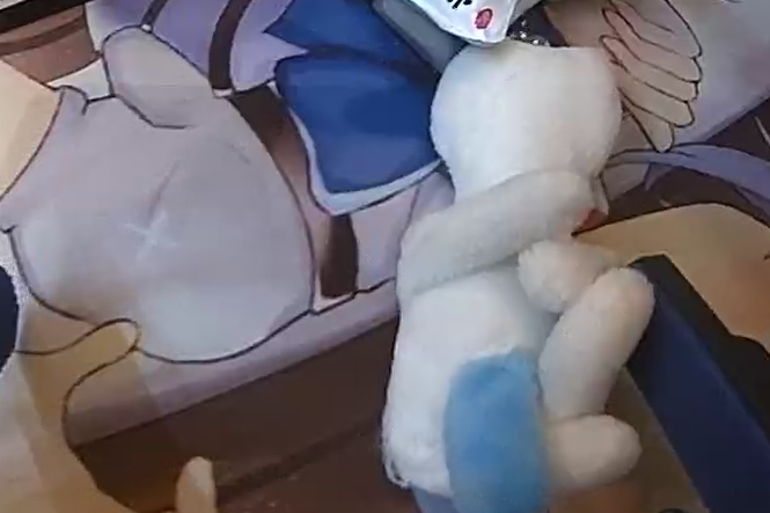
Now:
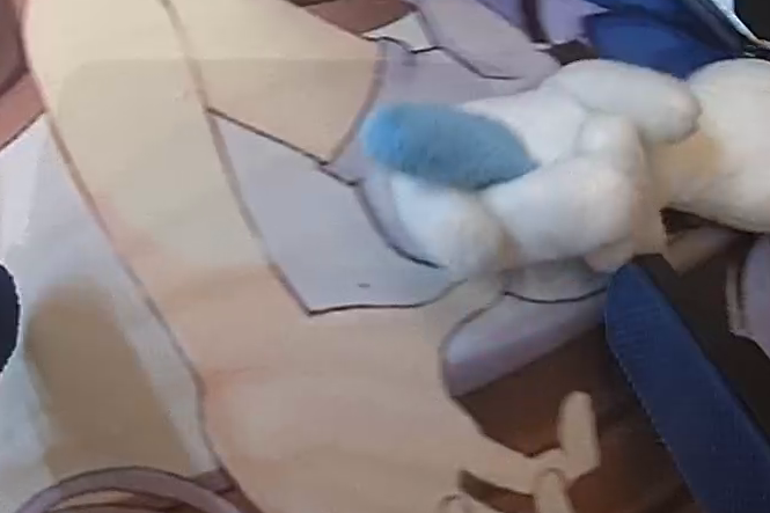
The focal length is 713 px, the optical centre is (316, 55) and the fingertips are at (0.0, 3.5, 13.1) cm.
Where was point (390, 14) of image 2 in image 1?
[78, 62]
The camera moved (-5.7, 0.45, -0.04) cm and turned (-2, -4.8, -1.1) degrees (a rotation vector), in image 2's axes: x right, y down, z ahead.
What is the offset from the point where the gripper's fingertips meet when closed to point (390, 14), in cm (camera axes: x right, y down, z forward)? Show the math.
Same point in image 1: (78, 62)
Lens distortion: small
Corrected for the turn = (78, 62) rotated by (2, 4.8, 1.1) degrees = (143, 33)
Parallax in x = 143 - 390 = -247 px
Pixels from centre = 143 - 316 = -173 px
Depth = (focal length · move right - pixels from centre · move ahead) / parallax = (713 · (-5.7) - (-173) · (-0.04)) / (-247) = (-4064.1 - 6.92) / (-247) = -4071.02 / (-247) = 16.5 cm
Right of the camera = (x - centre x) · depth / focal length = (390 - 316) · 16.5 / 713 = 1.7 cm
Down from the camera = (y - centre y) · depth / focal length = (14 - 55) · 16.5 / 713 = -0.9 cm
Offset = (right, down, depth) - fingertips = (1.7, -0.9, 16.5) - (0.0, 3.5, 13.1) = (1.7, -4.4, 3.4) cm
If I closed now, would that point be between the fingertips? no
